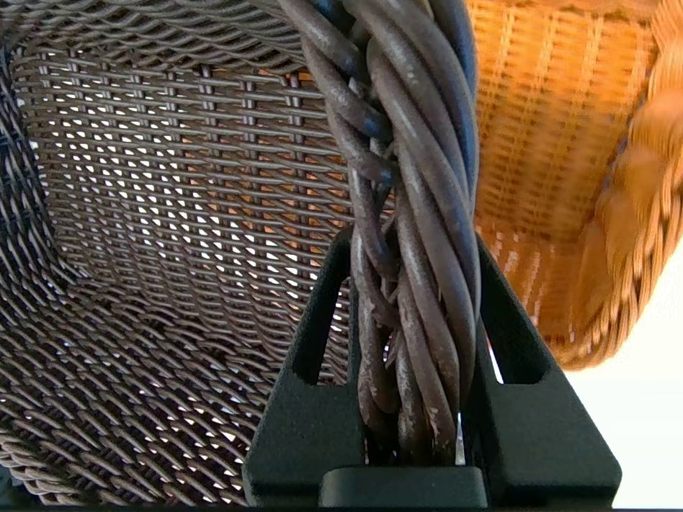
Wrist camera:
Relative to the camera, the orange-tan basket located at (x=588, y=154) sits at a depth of 245 mm.
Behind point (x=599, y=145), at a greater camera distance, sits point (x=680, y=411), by 51 mm.
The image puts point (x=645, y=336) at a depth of 294 mm.
